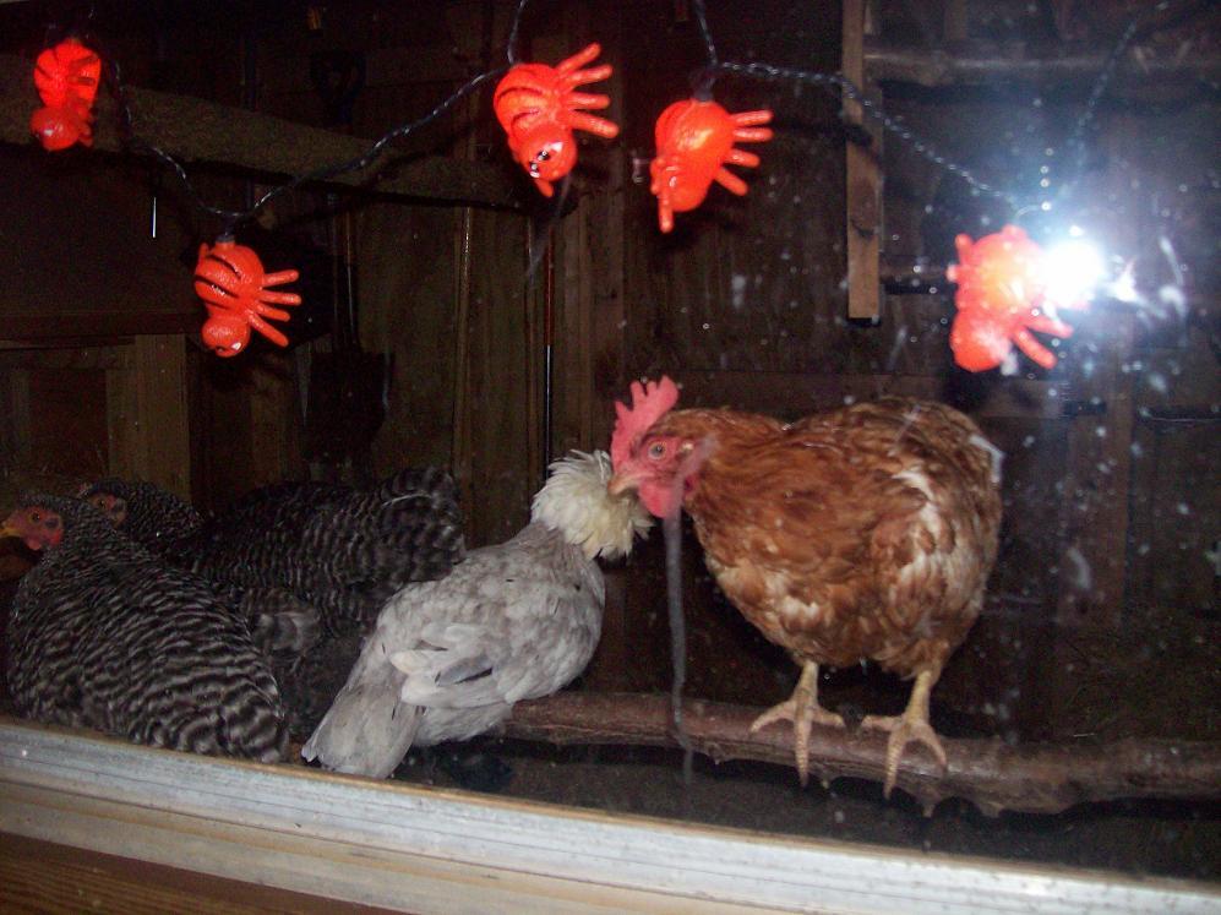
camera depth of the brown hen ... 92.8 cm
